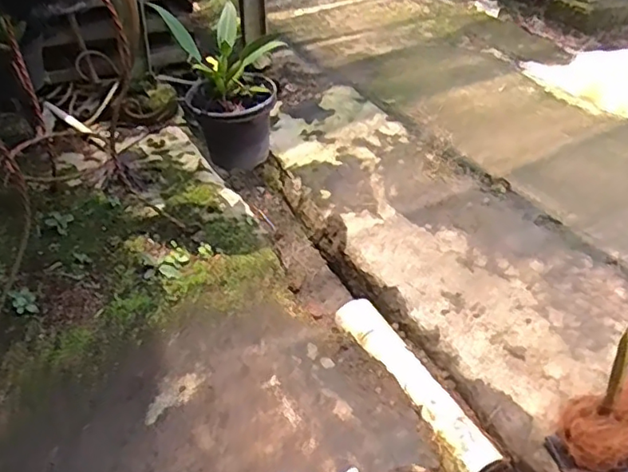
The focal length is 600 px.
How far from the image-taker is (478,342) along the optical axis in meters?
1.06

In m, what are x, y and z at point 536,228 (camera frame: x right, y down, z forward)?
(0.476, -0.015, 1.295)

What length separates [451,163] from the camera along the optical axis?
4.942ft

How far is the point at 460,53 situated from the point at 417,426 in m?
1.48

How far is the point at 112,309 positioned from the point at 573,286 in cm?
87.8

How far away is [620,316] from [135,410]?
33.75 inches

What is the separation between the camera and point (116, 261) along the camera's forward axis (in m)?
1.23

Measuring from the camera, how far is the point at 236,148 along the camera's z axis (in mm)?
1086

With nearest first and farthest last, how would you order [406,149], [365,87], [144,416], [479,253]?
[144,416], [479,253], [406,149], [365,87]

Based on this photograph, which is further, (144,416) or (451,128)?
(451,128)

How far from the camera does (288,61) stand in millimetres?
1985

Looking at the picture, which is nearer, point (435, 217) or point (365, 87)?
point (435, 217)

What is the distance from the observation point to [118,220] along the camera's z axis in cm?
134.6

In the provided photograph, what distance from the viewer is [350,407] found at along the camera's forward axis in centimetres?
97.1

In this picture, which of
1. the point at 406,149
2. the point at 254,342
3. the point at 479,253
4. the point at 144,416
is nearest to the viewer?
the point at 144,416

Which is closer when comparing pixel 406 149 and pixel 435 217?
pixel 435 217

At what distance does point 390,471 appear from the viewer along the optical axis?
2.920ft

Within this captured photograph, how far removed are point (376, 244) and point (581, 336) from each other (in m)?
0.43

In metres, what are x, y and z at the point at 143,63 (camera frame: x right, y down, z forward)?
(-0.478, -0.482, 1.668)

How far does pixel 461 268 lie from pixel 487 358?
0.736 ft

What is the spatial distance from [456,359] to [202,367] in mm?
437

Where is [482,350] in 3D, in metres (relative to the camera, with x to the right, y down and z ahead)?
(0.291, 0.197, 1.044)

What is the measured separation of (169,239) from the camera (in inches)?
49.82
